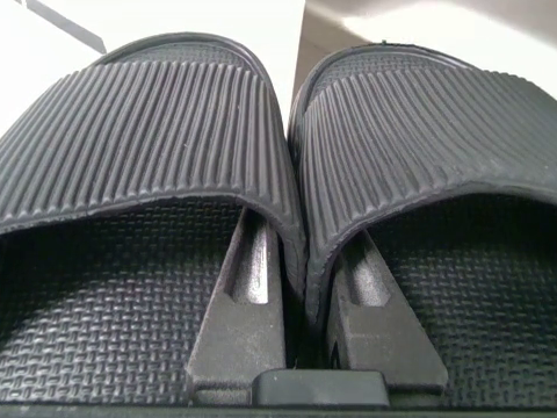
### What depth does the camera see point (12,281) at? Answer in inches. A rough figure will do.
Approximately 4 inches.

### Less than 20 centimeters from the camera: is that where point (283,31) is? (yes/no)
No.

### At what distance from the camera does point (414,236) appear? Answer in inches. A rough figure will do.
Approximately 4 inches.

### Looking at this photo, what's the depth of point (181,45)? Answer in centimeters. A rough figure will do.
Approximately 14 centimeters.

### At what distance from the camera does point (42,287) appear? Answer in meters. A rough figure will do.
Approximately 0.09 meters.

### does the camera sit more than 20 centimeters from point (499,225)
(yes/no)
No.

